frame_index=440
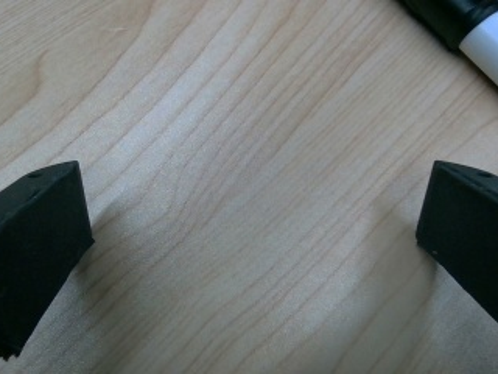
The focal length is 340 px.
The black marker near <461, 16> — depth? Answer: That's 11.5 cm.
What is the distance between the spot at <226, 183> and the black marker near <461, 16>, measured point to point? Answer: Straight line: 9.6 cm.
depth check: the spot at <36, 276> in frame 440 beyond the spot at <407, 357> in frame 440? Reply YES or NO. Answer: NO
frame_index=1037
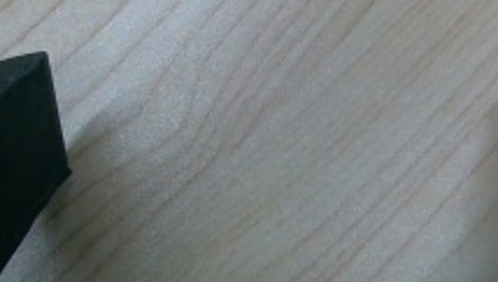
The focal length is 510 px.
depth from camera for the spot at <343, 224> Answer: That's 9.6 cm.
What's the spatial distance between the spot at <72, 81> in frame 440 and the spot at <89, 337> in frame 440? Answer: Just about 8.3 cm.
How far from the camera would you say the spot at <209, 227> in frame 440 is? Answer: The camera is 9.9 cm from the spot at <209, 227> in frame 440.
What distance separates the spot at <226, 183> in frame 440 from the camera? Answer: Close to 10.4 cm.
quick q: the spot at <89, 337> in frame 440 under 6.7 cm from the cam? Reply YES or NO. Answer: NO
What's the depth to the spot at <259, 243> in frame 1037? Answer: Its depth is about 9.6 cm.
